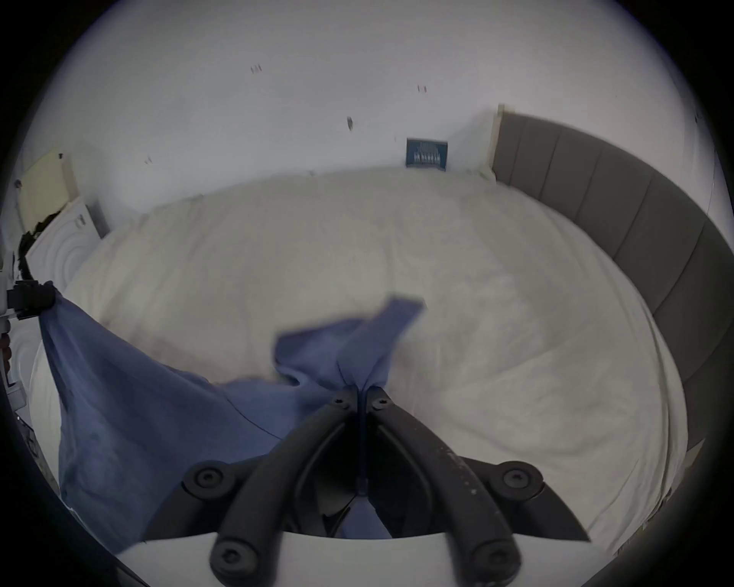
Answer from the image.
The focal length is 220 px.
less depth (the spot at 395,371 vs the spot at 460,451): The spot at 460,451
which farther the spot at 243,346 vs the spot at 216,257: The spot at 216,257
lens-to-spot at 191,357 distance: 196 mm
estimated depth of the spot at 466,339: 216 mm
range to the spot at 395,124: 660 mm
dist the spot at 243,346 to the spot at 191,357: 76 mm
